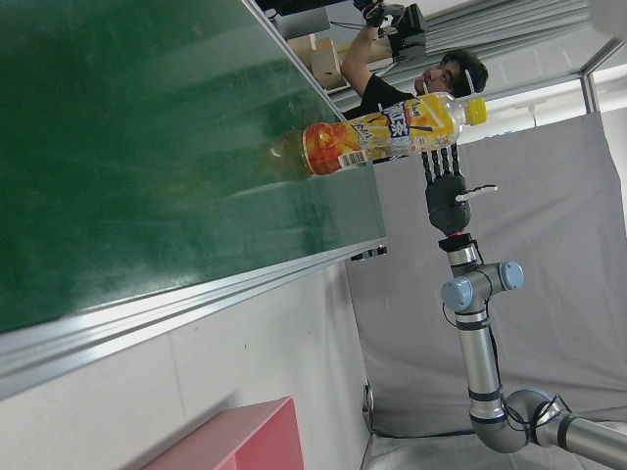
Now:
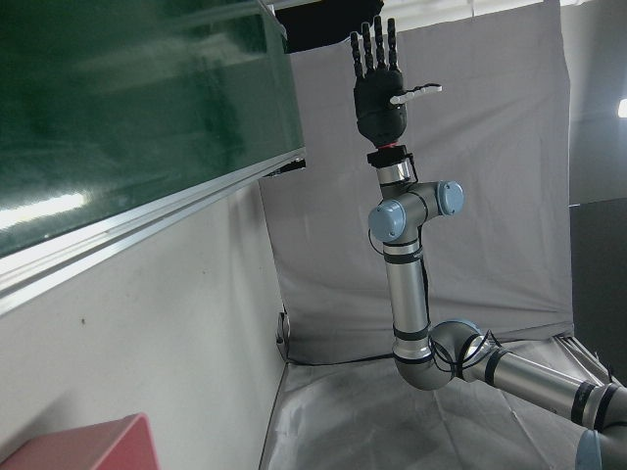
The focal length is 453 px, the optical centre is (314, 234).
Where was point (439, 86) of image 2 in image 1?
[495, 186]
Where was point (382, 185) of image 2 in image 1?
[453, 266]
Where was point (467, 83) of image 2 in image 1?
[525, 182]
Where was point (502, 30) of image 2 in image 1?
[551, 139]
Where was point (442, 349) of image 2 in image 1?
[515, 412]
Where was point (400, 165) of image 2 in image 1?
[467, 250]
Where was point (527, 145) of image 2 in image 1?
[586, 233]
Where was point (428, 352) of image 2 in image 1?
[501, 413]
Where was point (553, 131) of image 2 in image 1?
[609, 220]
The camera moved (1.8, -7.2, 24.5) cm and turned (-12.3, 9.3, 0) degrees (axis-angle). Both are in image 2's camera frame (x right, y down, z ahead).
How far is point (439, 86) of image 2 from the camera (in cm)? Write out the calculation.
Same point in image 1: (495, 186)
Lens distortion: small
Without the rotation = (495, 186) rotated by (12.3, -9.3, 0) degrees = (420, 89)
Shift in x = 420 - 439 = -19 px
Pixels from centre = 420 - 314 = 106 px
Depth = (focal length × move right - pixels from centre × move ahead) / shift = (453 × 1.8 - 106 × 24.5) / (-19) = (815.4 - 2597) / (-19) = -1781.6 / (-19) = 93.8 cm
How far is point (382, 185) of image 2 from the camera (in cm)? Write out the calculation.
Same point in image 1: (453, 266)
Lens distortion: small
Without the rotation = (453, 266) rotated by (12.3, -9.3, 0) degrees = (376, 169)
Shift in y = 169 - 185 = -16 px
Pixels from centre = 169 - 234 = -65 px
Depth = (focal length × move down - pixels from centre × move ahead) / shift = (453 × (-7.2) - (-65) × 24.5) / (-16) = (-3261.6 - (-1592.5)) / (-16) = -1669.1 / (-16) = 104.3 cm
